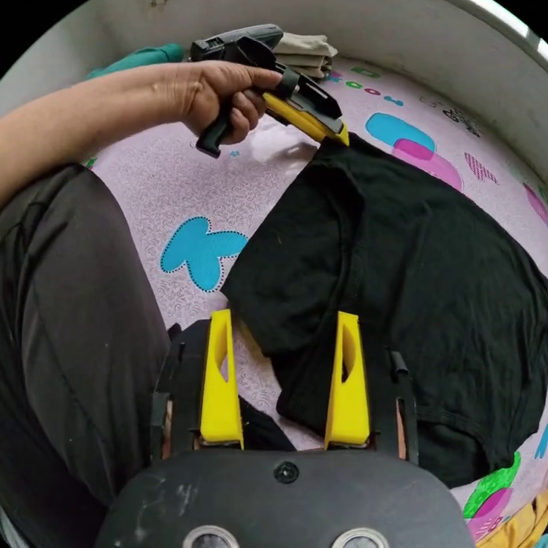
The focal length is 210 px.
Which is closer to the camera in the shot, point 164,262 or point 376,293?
point 376,293

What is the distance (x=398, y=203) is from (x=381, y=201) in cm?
2.5

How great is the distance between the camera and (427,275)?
0.644ft

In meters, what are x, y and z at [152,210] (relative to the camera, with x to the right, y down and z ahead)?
(-0.171, -0.095, 0.266)

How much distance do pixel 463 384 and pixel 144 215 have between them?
1.507ft

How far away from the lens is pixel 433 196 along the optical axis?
23.1 centimetres

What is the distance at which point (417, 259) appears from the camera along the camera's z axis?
0.203m

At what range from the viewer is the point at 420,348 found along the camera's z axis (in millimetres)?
169

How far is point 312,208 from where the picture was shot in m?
0.236

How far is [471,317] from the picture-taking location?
0.579 feet

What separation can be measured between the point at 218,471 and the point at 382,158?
36.1 cm

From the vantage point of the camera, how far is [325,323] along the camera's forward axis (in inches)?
7.25

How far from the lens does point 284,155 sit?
29.1cm

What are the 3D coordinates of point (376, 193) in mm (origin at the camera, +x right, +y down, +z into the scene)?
(125, -104, 235)

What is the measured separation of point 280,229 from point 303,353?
5.18 inches

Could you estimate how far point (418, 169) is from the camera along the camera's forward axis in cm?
25.2

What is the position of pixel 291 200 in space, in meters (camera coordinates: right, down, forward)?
(0.019, -0.088, 0.243)

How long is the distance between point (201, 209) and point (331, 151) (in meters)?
0.195

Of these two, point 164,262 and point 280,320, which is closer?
point 280,320

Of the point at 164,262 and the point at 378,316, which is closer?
the point at 378,316

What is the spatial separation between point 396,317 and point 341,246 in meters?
0.093
